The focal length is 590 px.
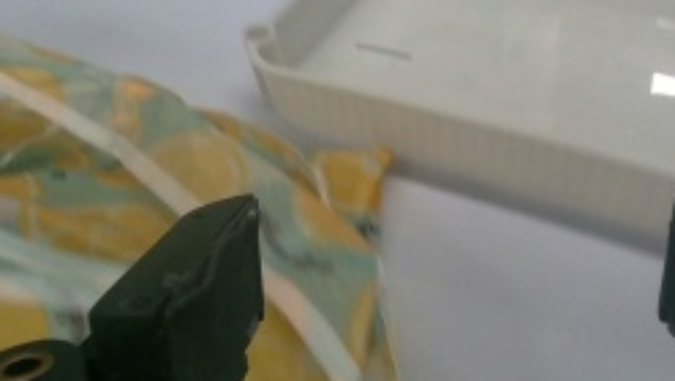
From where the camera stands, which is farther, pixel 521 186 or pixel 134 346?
pixel 521 186

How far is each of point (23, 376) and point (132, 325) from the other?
0.012 m

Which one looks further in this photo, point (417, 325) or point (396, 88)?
point (396, 88)

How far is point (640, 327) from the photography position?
207 millimetres

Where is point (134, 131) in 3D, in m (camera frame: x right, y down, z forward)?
(-0.074, -0.022, 0.232)

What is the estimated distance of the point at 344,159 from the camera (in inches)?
10.18

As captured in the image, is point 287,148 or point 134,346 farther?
point 287,148

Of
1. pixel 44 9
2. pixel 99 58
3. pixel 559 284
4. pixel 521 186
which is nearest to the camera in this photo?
pixel 559 284

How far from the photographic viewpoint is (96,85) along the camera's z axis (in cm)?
25.0

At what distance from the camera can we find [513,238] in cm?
24.2

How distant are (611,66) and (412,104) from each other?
0.413ft

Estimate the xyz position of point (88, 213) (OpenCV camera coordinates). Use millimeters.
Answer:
(-86, 8, 219)

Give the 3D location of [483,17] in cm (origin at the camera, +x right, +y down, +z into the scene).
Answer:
(8.5, -10.1, 33.8)

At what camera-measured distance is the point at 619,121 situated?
272mm

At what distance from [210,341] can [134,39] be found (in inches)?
13.34

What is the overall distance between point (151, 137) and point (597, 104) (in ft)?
0.670

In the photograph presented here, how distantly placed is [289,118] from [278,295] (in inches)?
6.08

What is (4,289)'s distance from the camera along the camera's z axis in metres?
0.159

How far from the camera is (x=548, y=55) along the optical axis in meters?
0.309

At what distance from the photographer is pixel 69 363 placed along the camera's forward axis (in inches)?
2.65

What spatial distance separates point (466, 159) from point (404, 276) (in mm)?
58

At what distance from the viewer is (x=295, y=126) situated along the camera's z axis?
0.306m

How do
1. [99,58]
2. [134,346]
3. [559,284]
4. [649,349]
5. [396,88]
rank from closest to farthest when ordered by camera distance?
[134,346] < [649,349] < [559,284] < [396,88] < [99,58]
